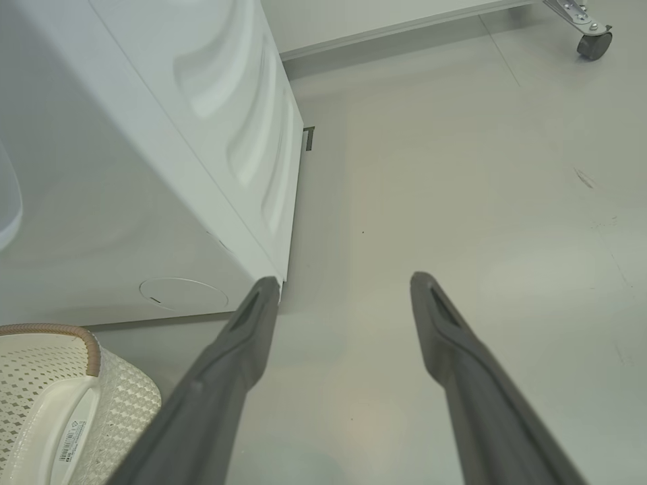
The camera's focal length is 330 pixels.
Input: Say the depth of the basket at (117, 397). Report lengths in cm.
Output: 36.3cm
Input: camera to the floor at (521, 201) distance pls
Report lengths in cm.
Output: 47.1cm
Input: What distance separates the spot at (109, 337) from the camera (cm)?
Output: 55.1cm
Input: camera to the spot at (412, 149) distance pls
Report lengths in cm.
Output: 59.5cm
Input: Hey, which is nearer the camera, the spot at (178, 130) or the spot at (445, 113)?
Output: the spot at (178, 130)
